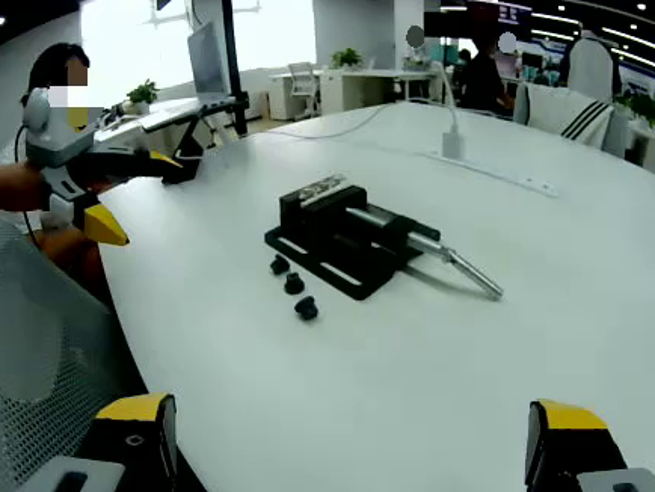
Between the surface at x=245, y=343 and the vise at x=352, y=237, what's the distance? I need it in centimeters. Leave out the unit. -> 14.1
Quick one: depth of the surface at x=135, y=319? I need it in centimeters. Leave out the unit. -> 26.3
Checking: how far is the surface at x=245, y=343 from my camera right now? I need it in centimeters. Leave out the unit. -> 23.8
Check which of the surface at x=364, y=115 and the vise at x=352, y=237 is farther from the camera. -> surface at x=364, y=115
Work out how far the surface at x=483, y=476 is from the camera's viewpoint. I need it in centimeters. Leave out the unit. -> 13.2
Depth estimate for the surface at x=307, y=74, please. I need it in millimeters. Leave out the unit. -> 4066
